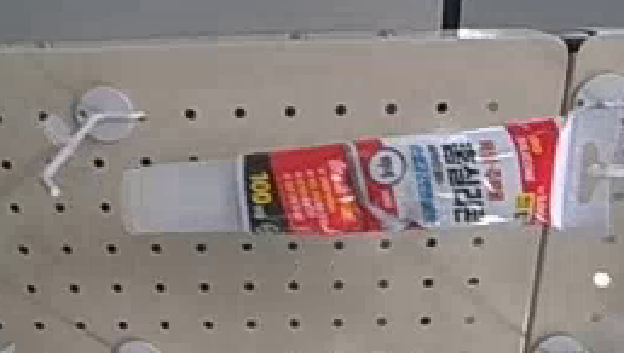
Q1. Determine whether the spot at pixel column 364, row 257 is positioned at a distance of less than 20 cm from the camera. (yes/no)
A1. No.

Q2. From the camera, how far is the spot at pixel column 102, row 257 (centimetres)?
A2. It's about 33 cm away.

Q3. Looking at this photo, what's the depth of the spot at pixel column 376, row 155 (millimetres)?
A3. About 213 mm from the camera.

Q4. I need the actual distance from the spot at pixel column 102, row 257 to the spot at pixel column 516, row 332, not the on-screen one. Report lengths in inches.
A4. ~11 in

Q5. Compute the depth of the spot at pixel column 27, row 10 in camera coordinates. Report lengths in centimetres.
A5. The depth is 30 cm.

